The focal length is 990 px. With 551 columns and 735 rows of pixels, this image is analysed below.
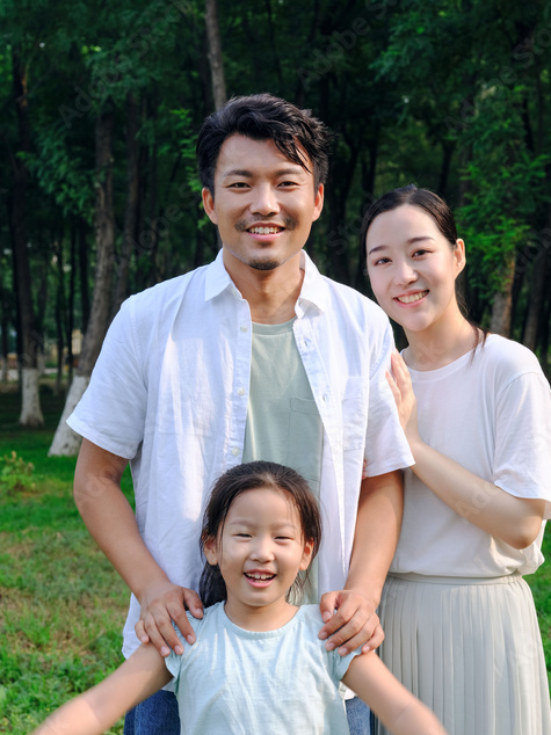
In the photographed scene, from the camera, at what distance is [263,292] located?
7.15ft

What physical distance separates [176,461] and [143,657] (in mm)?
405

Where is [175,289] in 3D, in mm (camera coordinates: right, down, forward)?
(-214, -167, 2160)

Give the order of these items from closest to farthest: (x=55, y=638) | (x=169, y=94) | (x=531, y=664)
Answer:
(x=531, y=664)
(x=55, y=638)
(x=169, y=94)

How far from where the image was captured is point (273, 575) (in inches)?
76.9

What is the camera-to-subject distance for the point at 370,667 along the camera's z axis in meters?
1.97

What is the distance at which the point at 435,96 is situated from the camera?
16.2 metres

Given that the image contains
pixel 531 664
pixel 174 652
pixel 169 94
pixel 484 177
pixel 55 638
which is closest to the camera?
pixel 174 652

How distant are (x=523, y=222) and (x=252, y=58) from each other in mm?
5790

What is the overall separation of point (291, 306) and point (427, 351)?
43 centimetres

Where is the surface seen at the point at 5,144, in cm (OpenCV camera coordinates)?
(-519, -426, 1954)

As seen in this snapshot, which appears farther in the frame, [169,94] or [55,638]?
[169,94]

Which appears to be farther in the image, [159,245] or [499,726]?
[159,245]

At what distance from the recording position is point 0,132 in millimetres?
19107

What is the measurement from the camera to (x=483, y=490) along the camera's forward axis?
2.22m

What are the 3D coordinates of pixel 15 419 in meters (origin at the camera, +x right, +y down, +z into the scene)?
(-6.37, 1.27, 24.39)

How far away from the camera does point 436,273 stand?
234cm

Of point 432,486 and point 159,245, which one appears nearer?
point 432,486

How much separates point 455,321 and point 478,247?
1168 centimetres

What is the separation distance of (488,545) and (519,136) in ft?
41.6

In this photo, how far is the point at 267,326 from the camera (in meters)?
2.18

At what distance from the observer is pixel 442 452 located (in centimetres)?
237

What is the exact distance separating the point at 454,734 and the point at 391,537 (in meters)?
0.52
